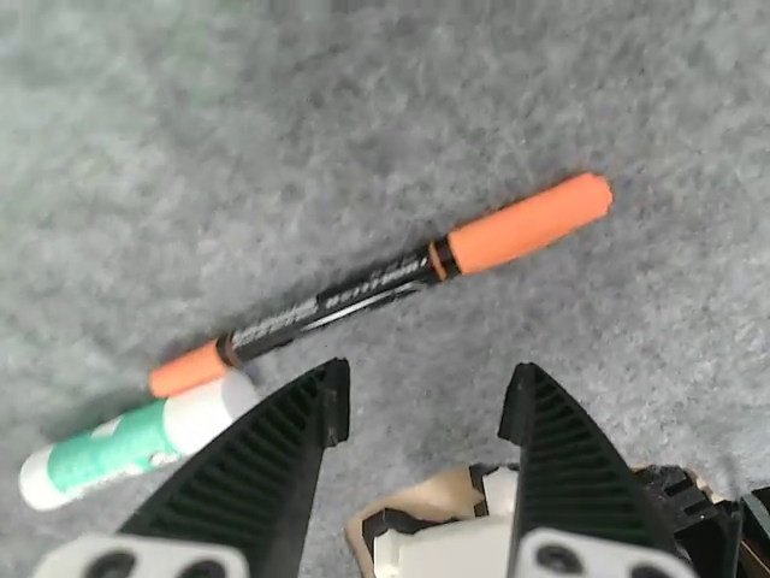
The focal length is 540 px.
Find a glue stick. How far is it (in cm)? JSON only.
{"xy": [132, 447], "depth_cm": 16.4}
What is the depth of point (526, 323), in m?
0.163
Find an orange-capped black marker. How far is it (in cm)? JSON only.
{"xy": [385, 282], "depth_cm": 14.8}
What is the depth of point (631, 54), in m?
0.126
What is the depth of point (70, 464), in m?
0.167
